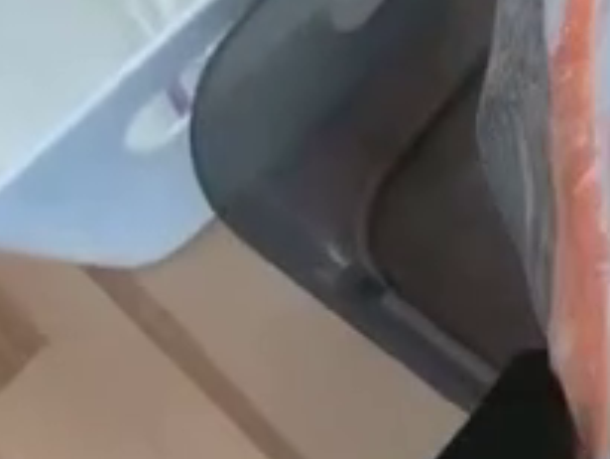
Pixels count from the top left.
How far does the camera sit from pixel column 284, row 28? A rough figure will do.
18 centimeters.
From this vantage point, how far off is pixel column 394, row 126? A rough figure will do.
23 centimeters.
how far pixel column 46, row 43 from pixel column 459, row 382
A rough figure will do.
13 centimeters.
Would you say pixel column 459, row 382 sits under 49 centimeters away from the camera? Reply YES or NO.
YES.
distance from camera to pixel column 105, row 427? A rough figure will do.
24 centimeters.
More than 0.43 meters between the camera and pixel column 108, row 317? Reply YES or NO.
NO.
